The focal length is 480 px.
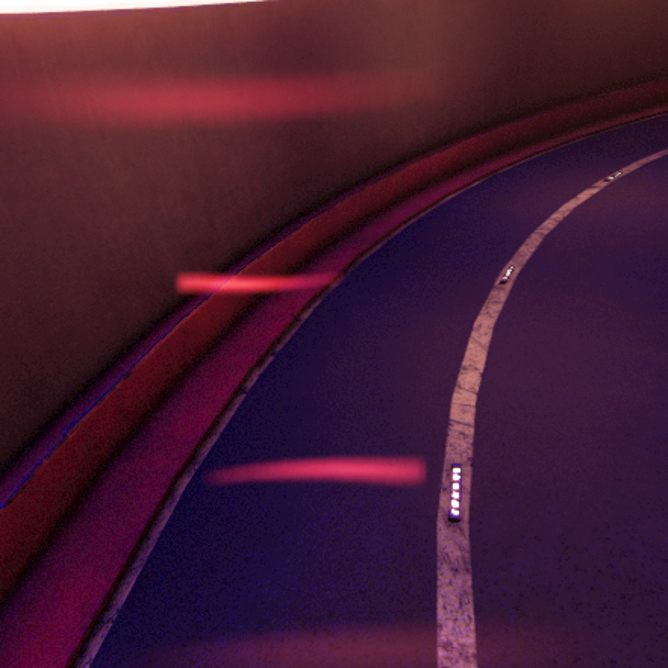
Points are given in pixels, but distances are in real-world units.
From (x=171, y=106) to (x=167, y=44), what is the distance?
4.26 feet

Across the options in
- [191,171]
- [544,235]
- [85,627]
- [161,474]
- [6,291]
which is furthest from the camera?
[544,235]

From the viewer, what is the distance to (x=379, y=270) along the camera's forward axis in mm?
16374

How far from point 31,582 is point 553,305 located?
12.9 m

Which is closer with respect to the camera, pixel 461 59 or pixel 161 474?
pixel 161 474

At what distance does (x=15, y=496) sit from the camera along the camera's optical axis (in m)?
7.11

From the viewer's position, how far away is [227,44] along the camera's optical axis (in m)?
13.3

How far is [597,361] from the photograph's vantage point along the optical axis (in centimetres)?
1091

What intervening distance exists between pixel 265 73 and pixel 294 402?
407 inches

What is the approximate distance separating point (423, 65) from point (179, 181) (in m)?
14.7

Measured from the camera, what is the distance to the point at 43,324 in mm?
8435

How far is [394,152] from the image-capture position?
73.0 feet

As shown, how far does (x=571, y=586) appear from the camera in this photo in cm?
665

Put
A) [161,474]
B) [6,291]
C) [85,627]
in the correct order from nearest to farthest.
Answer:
[85,627] → [6,291] → [161,474]

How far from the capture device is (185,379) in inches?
461

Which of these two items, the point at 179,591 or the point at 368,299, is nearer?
the point at 179,591

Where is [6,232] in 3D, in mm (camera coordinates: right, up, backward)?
(-5522, 1697, -7723)

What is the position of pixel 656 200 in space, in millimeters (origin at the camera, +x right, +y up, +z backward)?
(11120, 4562, -18623)

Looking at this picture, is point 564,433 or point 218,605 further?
point 564,433

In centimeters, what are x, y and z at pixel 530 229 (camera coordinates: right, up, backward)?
(664, 352, -1780)

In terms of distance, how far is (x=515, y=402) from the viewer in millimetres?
10011

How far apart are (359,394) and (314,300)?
5.03 meters

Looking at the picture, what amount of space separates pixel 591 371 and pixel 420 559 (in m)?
5.87
